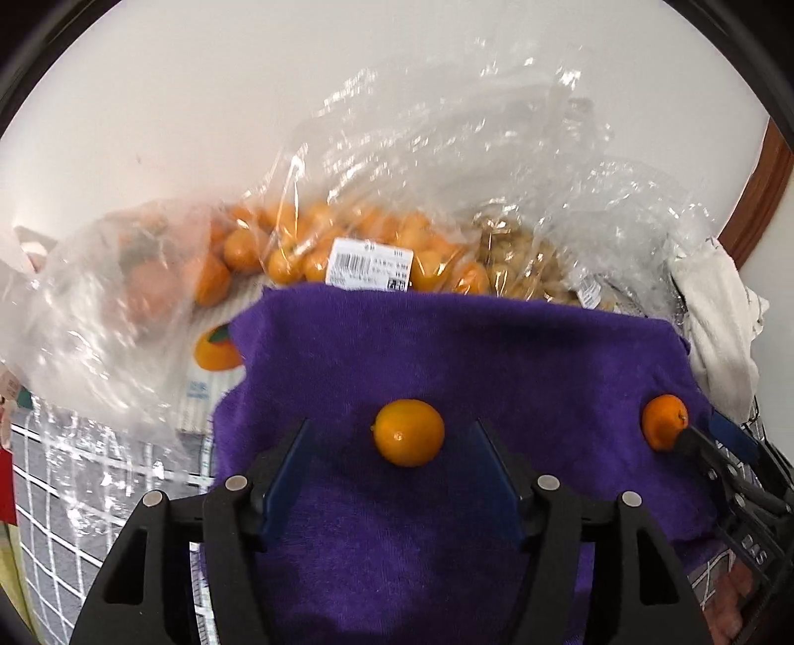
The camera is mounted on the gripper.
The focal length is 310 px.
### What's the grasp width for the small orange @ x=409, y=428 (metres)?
0.034 metres

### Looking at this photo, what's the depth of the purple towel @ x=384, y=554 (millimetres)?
126 millimetres

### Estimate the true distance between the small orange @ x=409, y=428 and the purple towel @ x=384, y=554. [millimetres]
68 millimetres

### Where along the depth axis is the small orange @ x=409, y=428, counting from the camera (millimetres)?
137 millimetres

